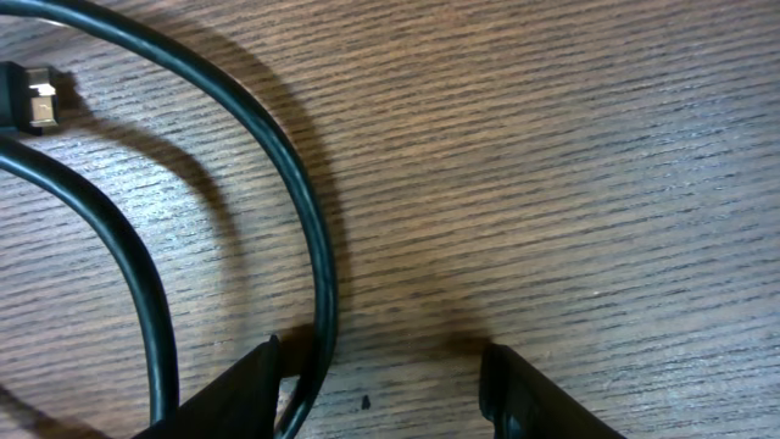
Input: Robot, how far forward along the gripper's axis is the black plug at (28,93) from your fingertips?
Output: 2.0 cm
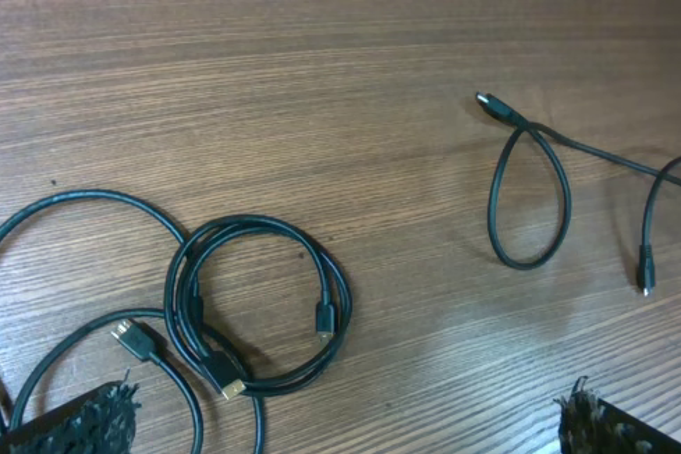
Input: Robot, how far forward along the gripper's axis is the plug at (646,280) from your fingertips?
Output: 28.0 cm
